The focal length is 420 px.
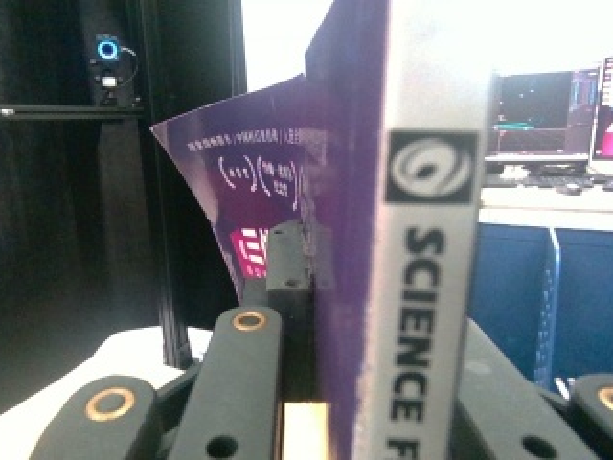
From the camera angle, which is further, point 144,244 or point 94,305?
point 144,244

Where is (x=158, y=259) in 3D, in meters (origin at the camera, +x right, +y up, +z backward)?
(-0.575, -0.115, -1.578)

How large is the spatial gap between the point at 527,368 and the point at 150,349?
157.4 cm

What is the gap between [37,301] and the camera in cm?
123.6

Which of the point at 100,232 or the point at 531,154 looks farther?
the point at 531,154

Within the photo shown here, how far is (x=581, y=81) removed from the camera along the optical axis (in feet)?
5.128

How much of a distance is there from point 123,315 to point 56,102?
79.3 cm

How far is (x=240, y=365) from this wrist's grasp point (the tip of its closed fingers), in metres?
0.052

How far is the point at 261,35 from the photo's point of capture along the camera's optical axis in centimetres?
164.3

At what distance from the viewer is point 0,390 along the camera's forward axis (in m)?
1.166

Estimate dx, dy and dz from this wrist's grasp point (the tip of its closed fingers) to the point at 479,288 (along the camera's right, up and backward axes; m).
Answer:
(0.154, -0.044, -0.272)

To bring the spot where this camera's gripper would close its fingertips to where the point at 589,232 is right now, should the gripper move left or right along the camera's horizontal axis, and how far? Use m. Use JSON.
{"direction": "right", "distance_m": 0.225}

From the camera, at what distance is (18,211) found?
45.52 inches

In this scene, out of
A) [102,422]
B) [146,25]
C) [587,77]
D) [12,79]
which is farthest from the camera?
[587,77]

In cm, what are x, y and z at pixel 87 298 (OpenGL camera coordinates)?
(-76.6, -23.8, -140.4)

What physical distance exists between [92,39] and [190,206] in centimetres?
63.5

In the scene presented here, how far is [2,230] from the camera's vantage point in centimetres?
112.1

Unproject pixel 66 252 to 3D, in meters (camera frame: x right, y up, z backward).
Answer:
(-0.785, -0.072, -1.309)

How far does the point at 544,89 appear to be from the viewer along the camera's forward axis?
1609 mm

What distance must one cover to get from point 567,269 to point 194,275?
4.636ft

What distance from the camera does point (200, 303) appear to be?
5.321ft

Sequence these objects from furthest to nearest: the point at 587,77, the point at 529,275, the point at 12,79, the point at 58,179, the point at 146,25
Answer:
the point at 587,77 > the point at 146,25 > the point at 58,179 > the point at 12,79 > the point at 529,275

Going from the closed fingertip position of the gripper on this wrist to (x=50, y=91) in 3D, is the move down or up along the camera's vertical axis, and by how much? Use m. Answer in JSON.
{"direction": "up", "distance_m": 0.431}

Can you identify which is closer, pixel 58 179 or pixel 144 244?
pixel 58 179

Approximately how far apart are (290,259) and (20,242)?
53.66 inches

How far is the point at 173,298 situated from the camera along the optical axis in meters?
1.595

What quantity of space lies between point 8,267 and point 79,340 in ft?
1.233
